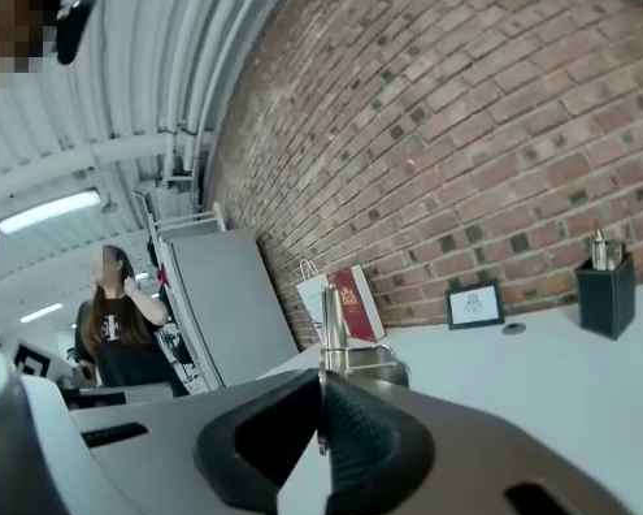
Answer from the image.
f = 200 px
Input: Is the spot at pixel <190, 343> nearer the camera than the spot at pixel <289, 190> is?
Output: No
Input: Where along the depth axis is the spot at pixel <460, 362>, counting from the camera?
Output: 318 millimetres
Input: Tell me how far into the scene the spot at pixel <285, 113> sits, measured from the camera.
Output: 829 millimetres
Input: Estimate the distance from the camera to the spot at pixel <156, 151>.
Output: 1440 millimetres
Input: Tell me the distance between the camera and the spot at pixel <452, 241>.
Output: 472 millimetres
